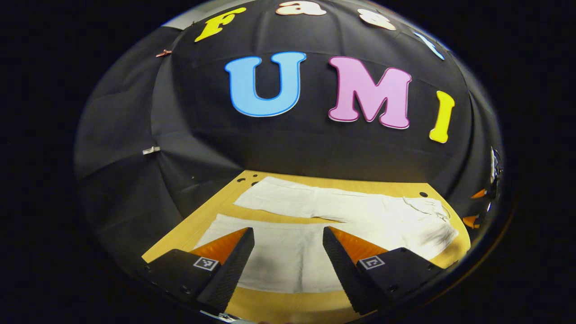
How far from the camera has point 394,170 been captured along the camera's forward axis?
1.827ft

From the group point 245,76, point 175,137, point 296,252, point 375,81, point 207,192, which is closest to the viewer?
point 296,252

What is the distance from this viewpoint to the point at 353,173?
61.8 centimetres

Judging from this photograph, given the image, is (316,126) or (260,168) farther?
(260,168)

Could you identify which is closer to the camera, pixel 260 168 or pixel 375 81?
pixel 375 81

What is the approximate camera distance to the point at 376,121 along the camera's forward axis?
461mm

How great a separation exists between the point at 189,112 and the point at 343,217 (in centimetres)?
86.7

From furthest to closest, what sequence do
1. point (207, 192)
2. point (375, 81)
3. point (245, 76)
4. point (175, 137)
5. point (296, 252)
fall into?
point (207, 192) > point (175, 137) > point (245, 76) > point (375, 81) > point (296, 252)

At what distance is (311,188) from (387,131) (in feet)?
1.397

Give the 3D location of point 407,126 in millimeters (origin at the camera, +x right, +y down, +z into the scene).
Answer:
(501, -183, 429)

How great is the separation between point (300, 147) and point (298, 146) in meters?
0.010

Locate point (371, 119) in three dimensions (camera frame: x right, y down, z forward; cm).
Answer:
(32.1, -19.8, 45.9)

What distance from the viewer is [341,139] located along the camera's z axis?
1.768ft

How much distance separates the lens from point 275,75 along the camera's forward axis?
0.440m

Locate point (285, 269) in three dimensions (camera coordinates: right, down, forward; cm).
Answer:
(-0.6, 26.0, 23.7)

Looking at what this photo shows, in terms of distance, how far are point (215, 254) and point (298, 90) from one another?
54.6cm

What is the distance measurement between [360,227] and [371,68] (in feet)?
2.067

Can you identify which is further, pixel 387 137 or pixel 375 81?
pixel 387 137

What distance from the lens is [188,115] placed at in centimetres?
58.5

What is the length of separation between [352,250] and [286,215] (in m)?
0.363

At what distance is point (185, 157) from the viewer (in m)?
0.656

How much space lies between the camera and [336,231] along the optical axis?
132 millimetres

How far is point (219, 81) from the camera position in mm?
474
